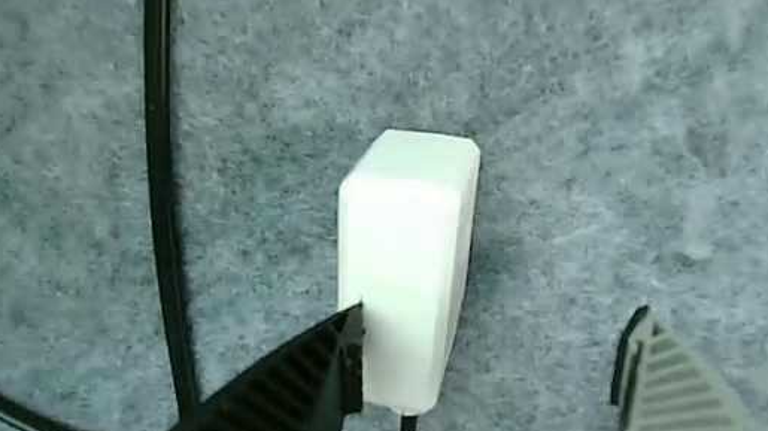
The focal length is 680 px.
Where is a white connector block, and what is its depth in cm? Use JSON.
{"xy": [406, 263], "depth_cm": 12.0}
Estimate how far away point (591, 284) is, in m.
0.14
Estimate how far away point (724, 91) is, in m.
0.12
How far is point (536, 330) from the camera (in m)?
0.14
